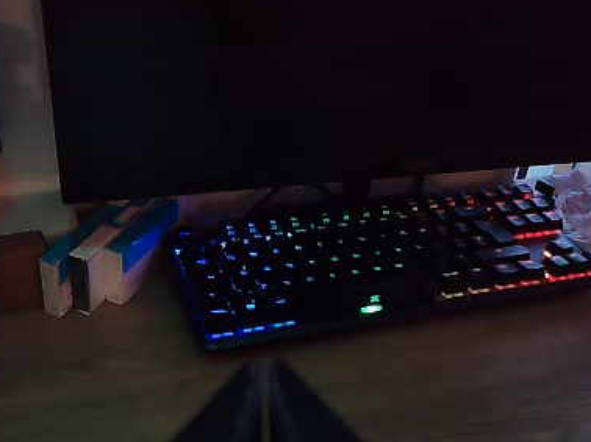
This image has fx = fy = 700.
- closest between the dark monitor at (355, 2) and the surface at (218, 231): The dark monitor at (355, 2).
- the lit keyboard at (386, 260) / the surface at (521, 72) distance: 17cm.
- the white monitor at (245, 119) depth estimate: Not found.
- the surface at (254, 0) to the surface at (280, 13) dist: 2cm.
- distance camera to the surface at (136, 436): 45cm.
